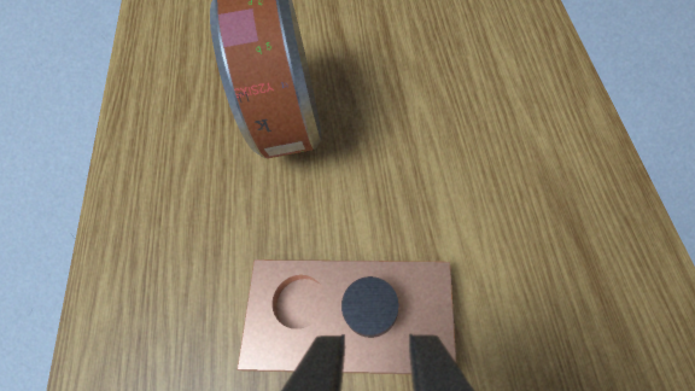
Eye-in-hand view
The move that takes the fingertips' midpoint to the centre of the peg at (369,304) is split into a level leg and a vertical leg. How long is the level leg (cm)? 2.1
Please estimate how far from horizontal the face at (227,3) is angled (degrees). 5
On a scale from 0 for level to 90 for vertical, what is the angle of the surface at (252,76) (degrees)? 45
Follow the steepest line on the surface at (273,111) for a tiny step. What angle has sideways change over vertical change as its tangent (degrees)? 25
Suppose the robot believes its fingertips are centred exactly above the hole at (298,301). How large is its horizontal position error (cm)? 4.6
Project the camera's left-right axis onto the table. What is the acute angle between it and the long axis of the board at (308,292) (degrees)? 3
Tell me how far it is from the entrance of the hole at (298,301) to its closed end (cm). 0.9
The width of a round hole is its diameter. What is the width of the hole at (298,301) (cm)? 2.5
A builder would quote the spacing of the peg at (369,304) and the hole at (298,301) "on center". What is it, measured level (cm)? 3.5
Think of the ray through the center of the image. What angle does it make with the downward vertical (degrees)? 26
